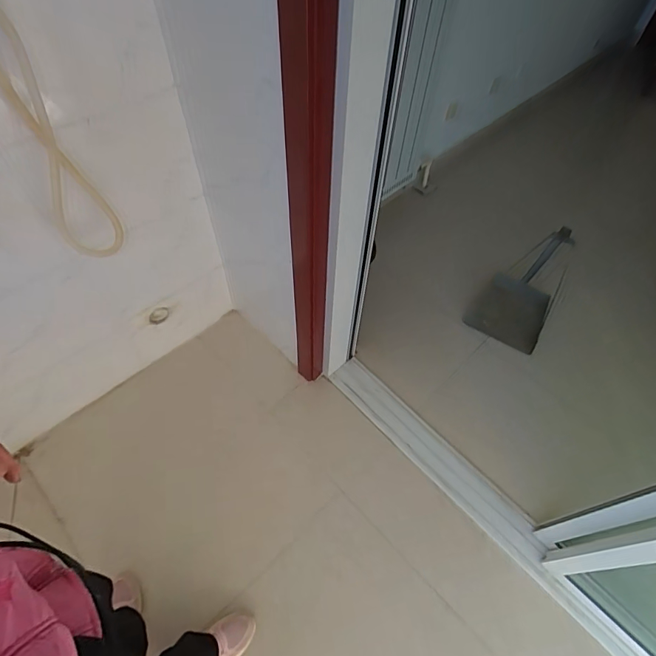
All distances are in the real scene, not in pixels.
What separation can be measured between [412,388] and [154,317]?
1033 mm

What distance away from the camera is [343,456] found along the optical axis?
4.441ft

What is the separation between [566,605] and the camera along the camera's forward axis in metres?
1.099

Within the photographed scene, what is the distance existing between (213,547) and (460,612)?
2.360 ft

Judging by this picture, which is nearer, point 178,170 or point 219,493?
point 178,170

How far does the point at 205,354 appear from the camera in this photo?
152.2cm

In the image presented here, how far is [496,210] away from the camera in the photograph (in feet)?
7.118

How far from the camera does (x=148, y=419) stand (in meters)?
1.430

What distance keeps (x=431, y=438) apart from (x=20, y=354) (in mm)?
1217

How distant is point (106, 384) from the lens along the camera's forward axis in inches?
54.55

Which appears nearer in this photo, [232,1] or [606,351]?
[232,1]

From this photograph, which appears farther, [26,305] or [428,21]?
[428,21]

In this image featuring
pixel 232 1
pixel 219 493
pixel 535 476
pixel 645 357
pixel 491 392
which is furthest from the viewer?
pixel 645 357

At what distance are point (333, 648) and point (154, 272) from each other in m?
1.194

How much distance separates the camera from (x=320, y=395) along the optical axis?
1.450m

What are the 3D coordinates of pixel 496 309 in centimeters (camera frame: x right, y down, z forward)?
(67.2, -7.2, 164.5)

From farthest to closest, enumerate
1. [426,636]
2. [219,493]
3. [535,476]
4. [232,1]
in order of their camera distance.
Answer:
[535,476]
[219,493]
[426,636]
[232,1]

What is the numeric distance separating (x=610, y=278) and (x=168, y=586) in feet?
8.209

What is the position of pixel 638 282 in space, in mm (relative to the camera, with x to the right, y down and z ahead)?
(1644, -240, 2188)

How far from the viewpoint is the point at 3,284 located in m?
0.942

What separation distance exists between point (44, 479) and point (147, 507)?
319mm

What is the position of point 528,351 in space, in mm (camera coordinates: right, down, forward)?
(743, 86, 1532)

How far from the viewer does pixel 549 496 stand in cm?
139.5
